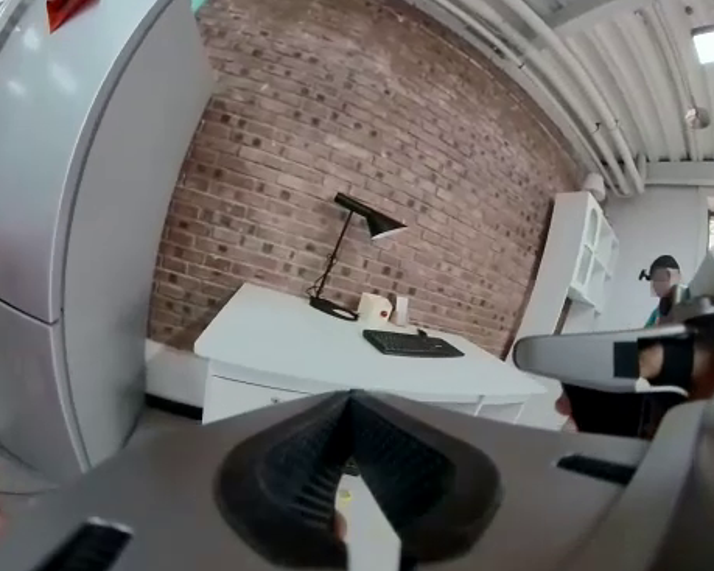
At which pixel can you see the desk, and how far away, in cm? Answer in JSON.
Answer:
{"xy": [313, 336], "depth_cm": 61.2}

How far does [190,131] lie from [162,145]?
0.185m

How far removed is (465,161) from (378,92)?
0.561 metres

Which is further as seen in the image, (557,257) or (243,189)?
(557,257)

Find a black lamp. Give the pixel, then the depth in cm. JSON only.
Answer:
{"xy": [372, 218], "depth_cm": 84.7}

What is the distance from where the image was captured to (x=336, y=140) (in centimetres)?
87.5

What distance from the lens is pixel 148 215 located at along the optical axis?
0.562m

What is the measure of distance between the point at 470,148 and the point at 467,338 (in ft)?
3.556

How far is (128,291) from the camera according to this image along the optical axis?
1.809ft

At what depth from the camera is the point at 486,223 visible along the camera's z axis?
1.211 metres

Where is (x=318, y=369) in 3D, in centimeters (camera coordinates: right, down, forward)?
(-7.7, 16.9, 45.2)

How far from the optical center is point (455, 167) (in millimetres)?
1074

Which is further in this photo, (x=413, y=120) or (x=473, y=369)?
(x=413, y=120)

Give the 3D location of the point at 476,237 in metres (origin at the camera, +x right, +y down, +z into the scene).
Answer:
(0.662, -0.263, 1.207)

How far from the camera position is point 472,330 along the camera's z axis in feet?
4.408

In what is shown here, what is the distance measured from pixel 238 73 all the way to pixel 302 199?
610mm

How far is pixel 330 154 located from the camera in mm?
881

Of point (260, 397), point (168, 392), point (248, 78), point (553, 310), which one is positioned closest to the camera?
point (260, 397)

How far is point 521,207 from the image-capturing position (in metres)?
1.289
